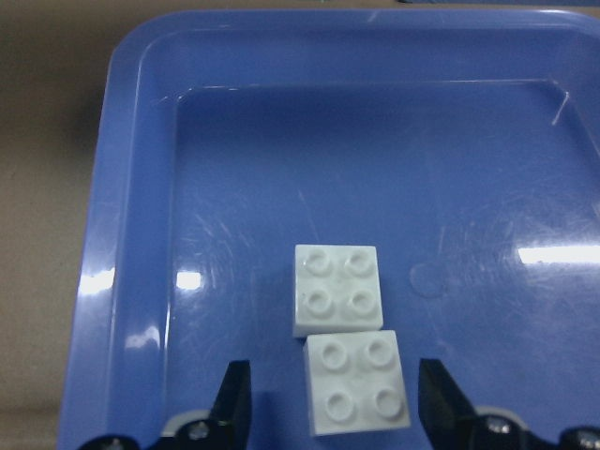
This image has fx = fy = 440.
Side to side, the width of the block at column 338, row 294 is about 0.03 meters.
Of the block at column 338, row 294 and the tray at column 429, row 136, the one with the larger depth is the tray.
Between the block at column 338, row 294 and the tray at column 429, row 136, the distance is 0.11 meters.
